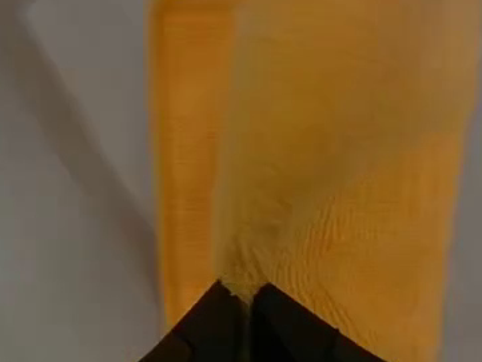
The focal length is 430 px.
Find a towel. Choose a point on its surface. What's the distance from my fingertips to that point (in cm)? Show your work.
Where the fingertips would meet: at (250, 302), depth: about 11.0 cm
Towel: at (315, 74), depth: about 12.9 cm
Ahead = object depth - fingertip depth = 12.9 - 11.0 = 1.9 cm
Right of the fingertips: about 2.2 cm
Down from the fingertips: about -6.5 cm
Distance = sqrt(ahead^2 + right^2 + down^2) = sqrt(1.9^2 + 2.2^2 + (-6.5)^2) = 7.1 cm
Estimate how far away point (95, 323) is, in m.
0.158
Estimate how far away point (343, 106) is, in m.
0.133
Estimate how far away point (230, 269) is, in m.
0.109
